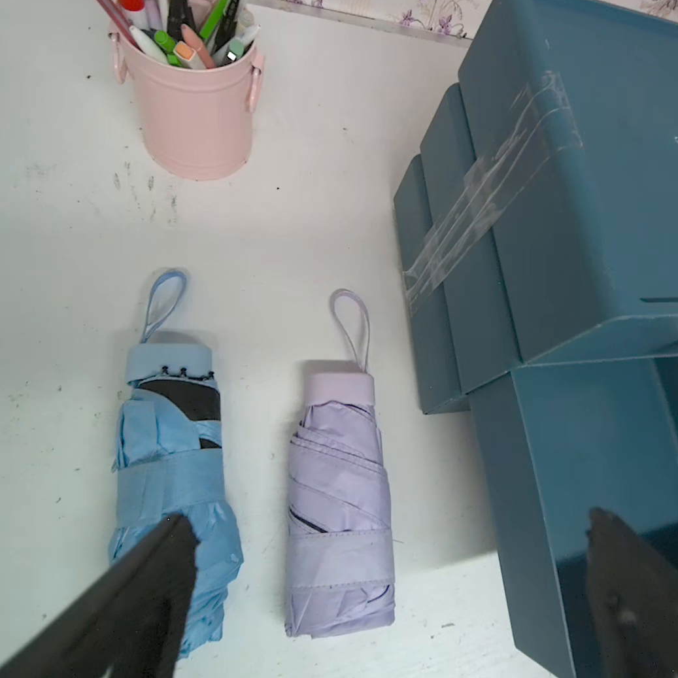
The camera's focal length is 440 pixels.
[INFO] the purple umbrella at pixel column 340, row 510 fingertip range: 9 inches
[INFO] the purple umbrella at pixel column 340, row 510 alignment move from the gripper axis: left 2 inches / down 7 inches
